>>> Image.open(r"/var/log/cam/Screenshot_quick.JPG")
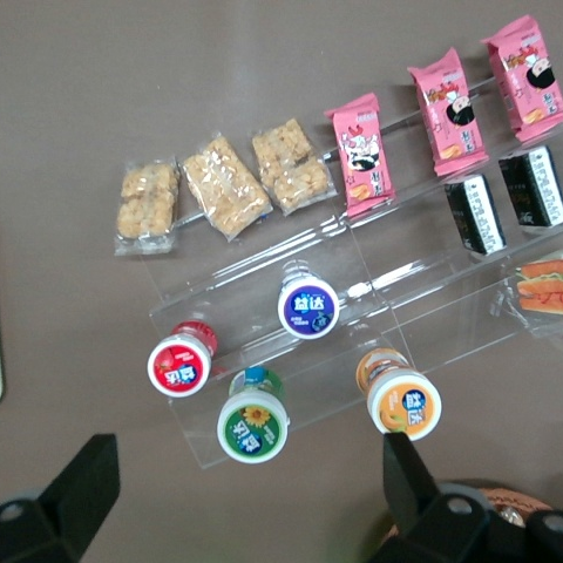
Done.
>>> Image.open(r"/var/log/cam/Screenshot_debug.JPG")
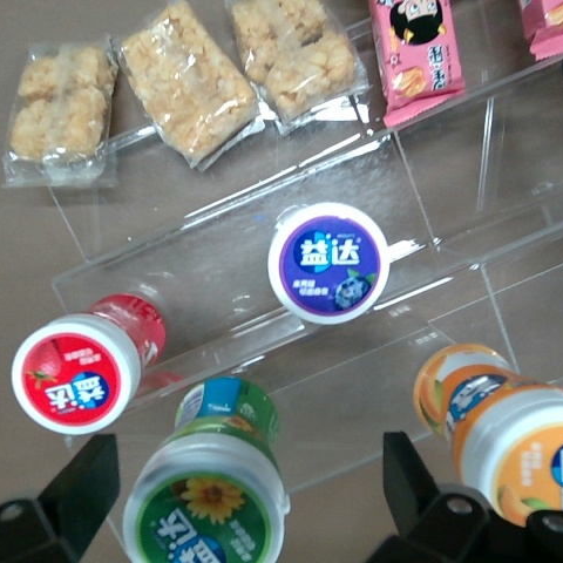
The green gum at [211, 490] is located 22 mm from the end effector's fingertips.
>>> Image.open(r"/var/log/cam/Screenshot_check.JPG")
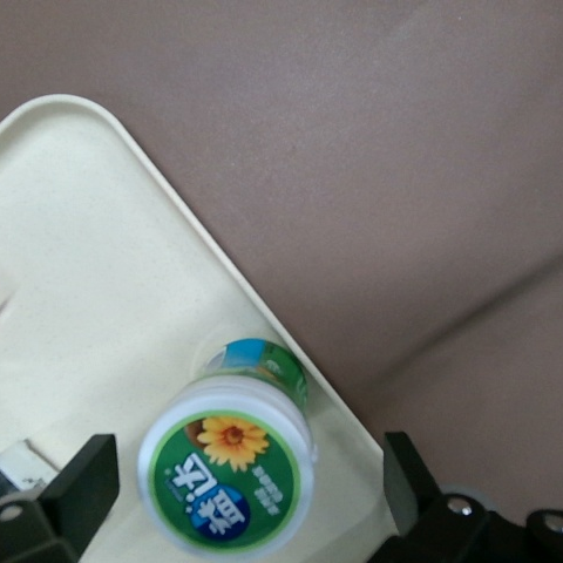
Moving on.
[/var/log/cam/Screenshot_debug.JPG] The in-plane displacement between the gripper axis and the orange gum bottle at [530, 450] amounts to 92 mm right and 2 mm down.
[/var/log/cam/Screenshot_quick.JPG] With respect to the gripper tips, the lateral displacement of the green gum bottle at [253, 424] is 14 mm left.
